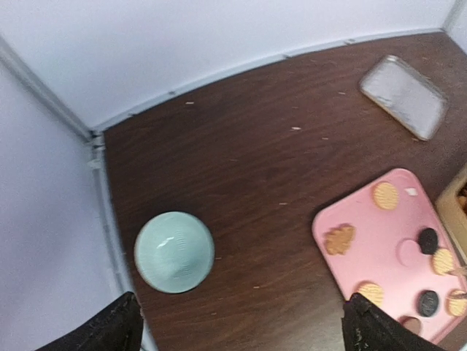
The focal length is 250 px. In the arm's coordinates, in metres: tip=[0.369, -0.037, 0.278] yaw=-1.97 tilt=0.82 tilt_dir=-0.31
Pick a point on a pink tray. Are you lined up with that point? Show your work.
Pink tray: at (383, 256)
Spot straight below the gripper: (260, 288)
Offset right in the image ≈ 0.199 m
Offset up in the image ≈ 0.035 m
Image right, in the arm's axes = (cos(yaw), sin(yaw)) = (cos(-1.97), sin(-1.97)) = (-0.389, -0.921)
Image up, in the arm's axes = (-sin(yaw), cos(yaw)) = (0.921, -0.389)
Move = offset right × image right + offset up × image up = 0.199 × (-0.389, -0.921) + 0.035 × (0.921, -0.389) = (-0.045, -0.197) m
New position = tip + move = (0.369, -0.037) + (-0.045, -0.197) = (0.324, -0.234) m
Distance to move = √((-0.045)² + (-0.197)²) = 0.202 m
Lined up (within 0.02 m)? 0.202 ≥ 0.02, so no
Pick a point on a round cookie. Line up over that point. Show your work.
Round cookie: at (384, 191)
Spot straight below the gripper: (260, 288)
Offset right in the image ≈ 0.213 m
Offset up in the image ≈ 0.139 m
Image right, in the arm's axes = (cos(yaw), sin(yaw)) = (cos(-1.97), sin(-1.97)) = (-0.389, -0.921)
Image up, in the arm's axes = (-sin(yaw), cos(yaw)) = (0.921, -0.389)
Move = offset right × image right + offset up × image up = 0.213 × (-0.389, -0.921) + 0.139 × (0.921, -0.389) = (0.045, -0.250) m
New position = tip + move = (0.369, -0.037) + (0.045, -0.250) = (0.414, -0.287) m
Distance to move = √(0.045² + (-0.250)²) = 0.254 m
Lined up before moving (within 0.02 m)? 0.254 ≥ 0.02, so no
